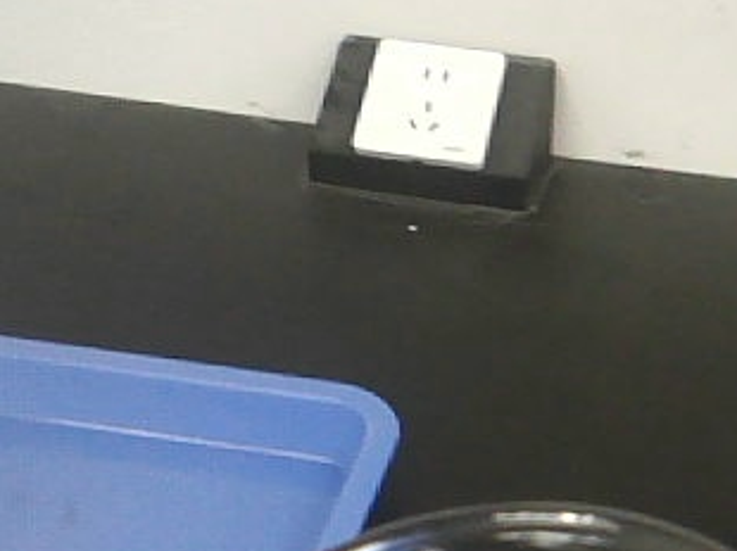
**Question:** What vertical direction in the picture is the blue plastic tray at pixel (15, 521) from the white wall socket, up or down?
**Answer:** Down

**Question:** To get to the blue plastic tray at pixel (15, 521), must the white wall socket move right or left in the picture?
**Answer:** Left

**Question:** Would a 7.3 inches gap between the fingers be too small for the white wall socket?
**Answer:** No

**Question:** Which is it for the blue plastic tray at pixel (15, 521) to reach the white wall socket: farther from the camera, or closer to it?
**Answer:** Farther

